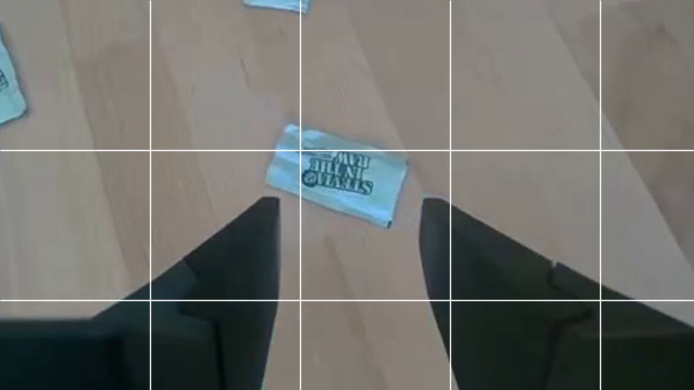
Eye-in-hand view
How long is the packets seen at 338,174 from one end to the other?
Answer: 6.2 centimeters
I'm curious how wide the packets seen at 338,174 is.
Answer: 3.3 centimeters
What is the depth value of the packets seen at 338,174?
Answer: 23.4 centimeters
